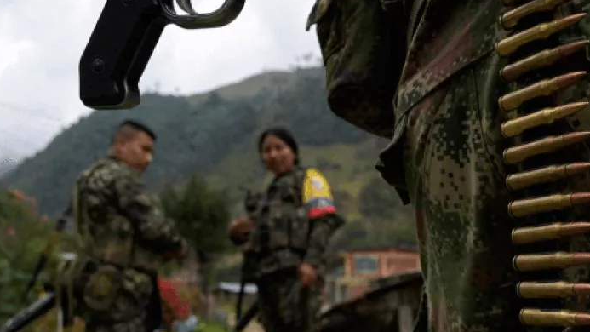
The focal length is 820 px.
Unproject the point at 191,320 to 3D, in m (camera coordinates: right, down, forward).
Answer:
(-2.31, 3.45, 18.39)

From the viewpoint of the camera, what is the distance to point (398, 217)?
204ft

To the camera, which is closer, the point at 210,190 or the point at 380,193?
the point at 210,190

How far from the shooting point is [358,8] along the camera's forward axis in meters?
1.83

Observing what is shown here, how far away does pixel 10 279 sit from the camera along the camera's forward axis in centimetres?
1542

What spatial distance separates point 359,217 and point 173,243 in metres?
58.8

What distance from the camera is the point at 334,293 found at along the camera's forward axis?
28.5 metres

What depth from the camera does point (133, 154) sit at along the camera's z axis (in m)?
5.75

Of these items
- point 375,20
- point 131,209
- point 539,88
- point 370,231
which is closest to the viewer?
point 539,88

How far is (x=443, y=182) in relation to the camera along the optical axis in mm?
1392

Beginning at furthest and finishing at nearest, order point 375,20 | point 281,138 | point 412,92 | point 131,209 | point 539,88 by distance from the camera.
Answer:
point 281,138 > point 131,209 > point 375,20 > point 412,92 > point 539,88

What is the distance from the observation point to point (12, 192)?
1697 cm

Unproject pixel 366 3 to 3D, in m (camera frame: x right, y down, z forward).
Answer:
(0.16, -0.35, 1.81)

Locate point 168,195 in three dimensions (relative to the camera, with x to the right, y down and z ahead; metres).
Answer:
(-4.34, 1.03, 28.90)

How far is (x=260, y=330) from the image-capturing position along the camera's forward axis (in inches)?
905

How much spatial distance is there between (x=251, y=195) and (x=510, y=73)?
225 inches

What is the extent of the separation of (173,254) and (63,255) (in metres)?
12.5

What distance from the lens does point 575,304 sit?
3.92 ft

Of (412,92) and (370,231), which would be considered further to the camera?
(370,231)

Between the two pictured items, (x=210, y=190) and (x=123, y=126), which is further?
(x=210, y=190)

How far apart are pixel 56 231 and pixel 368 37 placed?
652cm

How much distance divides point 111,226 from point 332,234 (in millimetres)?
1801

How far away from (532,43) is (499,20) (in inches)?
3.9
